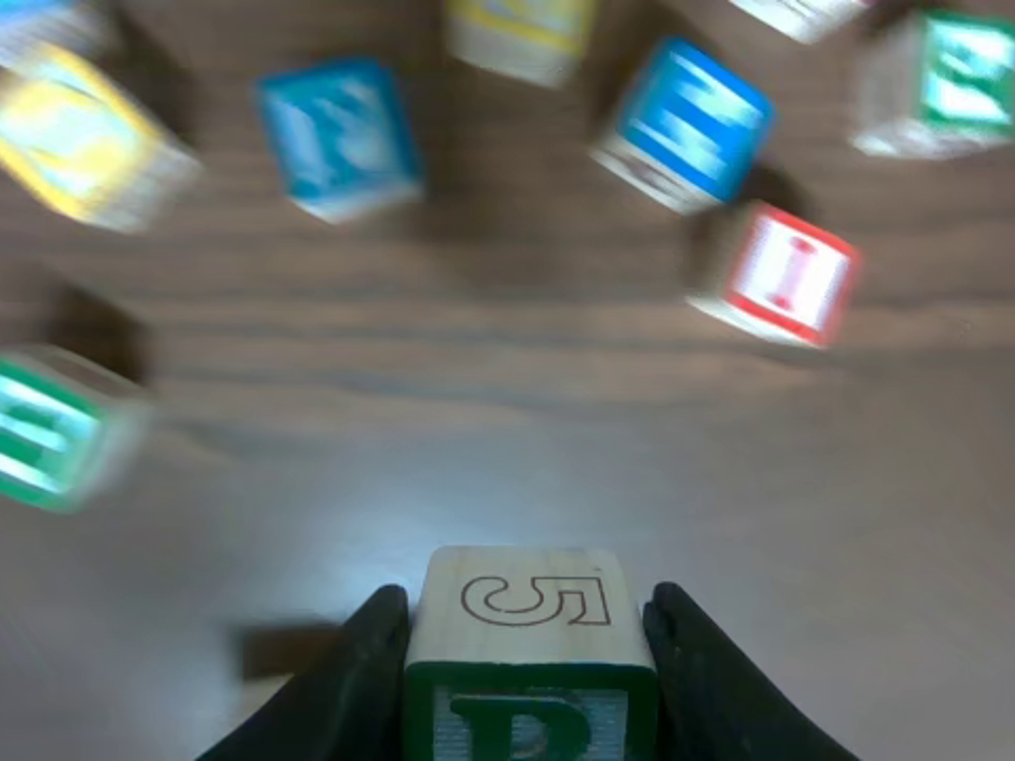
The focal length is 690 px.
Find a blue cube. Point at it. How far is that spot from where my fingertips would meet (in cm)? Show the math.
Where the fingertips would meet: at (510, 624), depth ≈ 9.5 cm
Blue cube: at (341, 138), depth ≈ 16.7 cm
Forward = object depth - fingertip depth = 16.7 - 9.5 = 7.2 cm
Right of the fingertips ≈ -4.2 cm
Down from the fingertips ≈ -9.3 cm
Total distance = √(forward² + right² + down²) = √(7.2² + (-4.2)² + (-9.3)²) = 12.5 cm
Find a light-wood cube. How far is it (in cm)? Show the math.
Pixel: (779, 277)
Edges: (754, 332), (804, 222)
Apparent span = √((804 - 754)² + (332 - 222)²) = 121 px
Actual span ≈ 3.2 cm
Depth = focal length · actual span / apparent span = 690 · 3.2 / 121 = 18.2 cm
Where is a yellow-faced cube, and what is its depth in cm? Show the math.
Pixel: (56, 123)
Edges: (34, 195), (123, 93)
Apparent span = √((123 - 34)² + (195 - 93)²) = 135 px
Actual span ≈ 3.2 cm
Depth = focal length · actual span / apparent span = 690 · 3.2 / 135 = 16.4 cm
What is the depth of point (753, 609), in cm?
23.1
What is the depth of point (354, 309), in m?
0.202
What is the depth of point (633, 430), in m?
0.218
